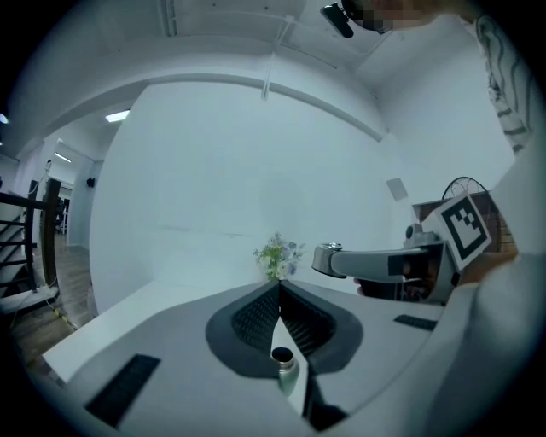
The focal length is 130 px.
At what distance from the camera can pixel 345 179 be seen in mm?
844

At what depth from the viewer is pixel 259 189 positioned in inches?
26.48

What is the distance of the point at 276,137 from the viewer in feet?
2.411

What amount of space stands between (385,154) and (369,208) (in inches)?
30.15

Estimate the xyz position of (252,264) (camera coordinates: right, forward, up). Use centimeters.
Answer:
(-10.7, 62.0, -23.5)

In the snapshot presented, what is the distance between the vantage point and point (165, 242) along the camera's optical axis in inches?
20.75

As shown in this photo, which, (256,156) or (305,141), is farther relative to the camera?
(305,141)

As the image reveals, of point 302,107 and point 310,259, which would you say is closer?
point 310,259

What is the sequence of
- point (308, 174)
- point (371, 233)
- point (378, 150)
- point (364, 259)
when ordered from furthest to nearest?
point (378, 150), point (371, 233), point (308, 174), point (364, 259)

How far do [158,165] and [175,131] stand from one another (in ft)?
0.767

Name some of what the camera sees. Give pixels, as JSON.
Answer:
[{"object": "bottle", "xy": [283, 359]}]

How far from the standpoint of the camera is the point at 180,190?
0.570m

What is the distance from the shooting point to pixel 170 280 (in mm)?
510

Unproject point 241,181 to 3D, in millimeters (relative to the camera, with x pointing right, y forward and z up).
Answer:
(-174, 651, 189)

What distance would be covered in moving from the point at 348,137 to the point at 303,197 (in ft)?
2.520

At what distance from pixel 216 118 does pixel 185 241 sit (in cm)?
74.6

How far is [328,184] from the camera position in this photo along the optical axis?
0.793 metres

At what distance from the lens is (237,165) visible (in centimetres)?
65.5
